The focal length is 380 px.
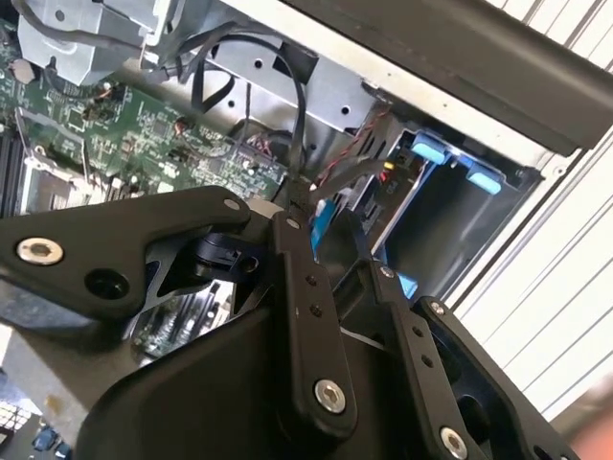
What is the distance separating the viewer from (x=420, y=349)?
3.38 inches

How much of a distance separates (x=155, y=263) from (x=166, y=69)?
280 millimetres

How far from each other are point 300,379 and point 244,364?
0.01 metres

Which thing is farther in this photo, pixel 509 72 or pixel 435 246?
pixel 435 246

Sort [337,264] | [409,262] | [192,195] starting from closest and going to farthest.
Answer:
[192,195] < [337,264] < [409,262]

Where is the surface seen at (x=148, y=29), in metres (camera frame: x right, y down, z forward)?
(-0.097, -0.124, 0.232)

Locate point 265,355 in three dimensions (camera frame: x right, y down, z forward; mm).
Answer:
(-8, 25, 74)

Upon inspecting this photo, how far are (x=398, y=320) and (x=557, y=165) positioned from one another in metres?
0.13

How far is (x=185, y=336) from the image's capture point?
42.5 cm

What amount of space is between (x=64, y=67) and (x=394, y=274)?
254 millimetres

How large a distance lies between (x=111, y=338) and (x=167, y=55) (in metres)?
0.17

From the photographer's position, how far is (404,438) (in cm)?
6.9

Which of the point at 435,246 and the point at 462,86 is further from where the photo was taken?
the point at 435,246

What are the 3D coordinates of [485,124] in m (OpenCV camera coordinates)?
(0.079, -0.047, 0.166)

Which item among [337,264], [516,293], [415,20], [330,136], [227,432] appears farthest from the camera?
[516,293]

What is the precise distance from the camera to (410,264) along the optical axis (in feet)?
0.90

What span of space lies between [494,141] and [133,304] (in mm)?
163

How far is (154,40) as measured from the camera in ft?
0.58

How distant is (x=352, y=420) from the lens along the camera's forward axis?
0.203ft

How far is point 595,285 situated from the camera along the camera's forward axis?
0.37 metres

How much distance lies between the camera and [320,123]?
33.1cm

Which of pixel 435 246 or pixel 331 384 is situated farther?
pixel 435 246

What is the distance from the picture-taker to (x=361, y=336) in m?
0.09
